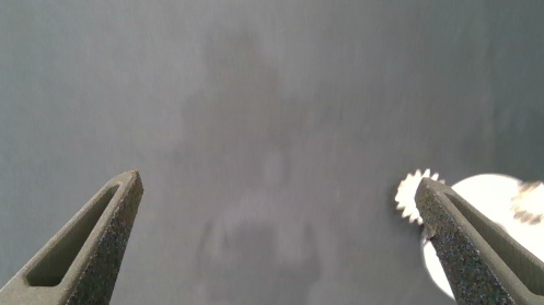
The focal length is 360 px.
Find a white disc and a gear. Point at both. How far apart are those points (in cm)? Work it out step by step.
White disc: at (488, 189), depth ~ 39.3 cm
Gear: at (540, 202), depth ~ 38.4 cm
Difference across the image ~ 5.3 cm
Depth difference = 39.3 - 38.4 = 0.9 cm
Total distance = sqrt(difference across the image**2 + depth difference**2) = sqrt(5.3**2 + 0.9**2) = 5.4 cm
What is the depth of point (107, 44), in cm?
40.6
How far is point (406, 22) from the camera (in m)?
0.41
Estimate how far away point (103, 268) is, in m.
0.09
